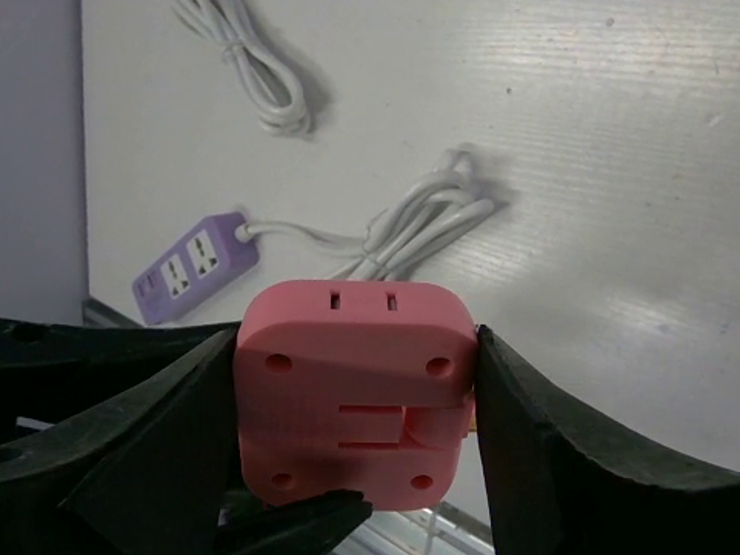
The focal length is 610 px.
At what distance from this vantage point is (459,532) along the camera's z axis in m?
0.425

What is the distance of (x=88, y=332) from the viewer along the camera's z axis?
0.173 meters

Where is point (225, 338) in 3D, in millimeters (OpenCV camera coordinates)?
(-32, 14, 136)

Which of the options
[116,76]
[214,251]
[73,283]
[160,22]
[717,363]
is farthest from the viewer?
[73,283]

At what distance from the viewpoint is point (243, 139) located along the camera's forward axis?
498 mm

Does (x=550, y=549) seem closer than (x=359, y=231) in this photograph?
Yes

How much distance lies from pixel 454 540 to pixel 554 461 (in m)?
0.392

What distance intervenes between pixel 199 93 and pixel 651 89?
1.223ft

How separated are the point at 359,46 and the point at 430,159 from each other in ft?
0.311

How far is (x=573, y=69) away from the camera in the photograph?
1.053 ft

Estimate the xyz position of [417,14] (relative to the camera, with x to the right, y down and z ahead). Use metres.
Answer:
(0.030, -0.165, 0.375)

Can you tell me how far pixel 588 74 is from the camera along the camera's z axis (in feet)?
1.039

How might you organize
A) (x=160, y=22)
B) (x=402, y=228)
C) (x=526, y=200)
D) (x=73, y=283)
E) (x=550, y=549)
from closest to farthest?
(x=550, y=549)
(x=526, y=200)
(x=402, y=228)
(x=160, y=22)
(x=73, y=283)

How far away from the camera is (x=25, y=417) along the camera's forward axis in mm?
173

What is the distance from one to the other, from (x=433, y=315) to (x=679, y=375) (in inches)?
9.39

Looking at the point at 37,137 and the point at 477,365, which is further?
the point at 37,137

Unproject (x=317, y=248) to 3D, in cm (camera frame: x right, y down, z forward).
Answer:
(-4.0, -2.3, 46.5)

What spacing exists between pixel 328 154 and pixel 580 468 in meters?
0.393

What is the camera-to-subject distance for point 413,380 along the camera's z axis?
136 millimetres

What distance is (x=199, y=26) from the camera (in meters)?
0.456

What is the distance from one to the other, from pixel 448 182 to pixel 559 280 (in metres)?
0.085

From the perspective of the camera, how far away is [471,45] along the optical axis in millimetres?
356
